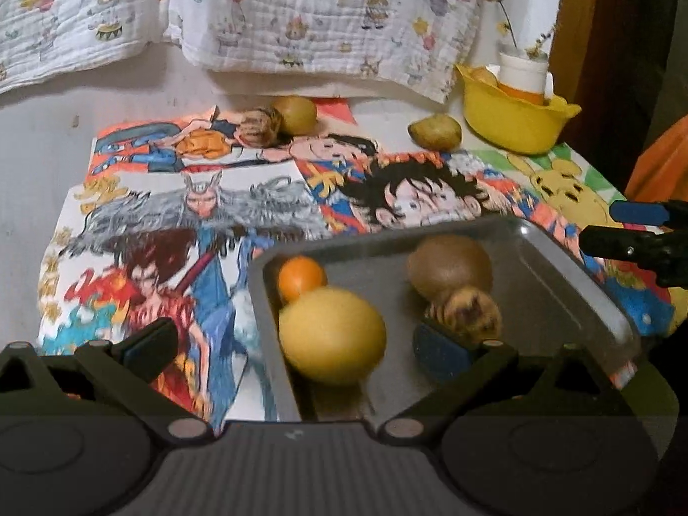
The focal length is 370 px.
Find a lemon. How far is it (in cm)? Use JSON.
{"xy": [331, 342], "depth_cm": 18.4}
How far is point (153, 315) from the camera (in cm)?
24.1
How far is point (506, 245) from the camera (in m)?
0.324
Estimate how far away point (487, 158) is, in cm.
48.0
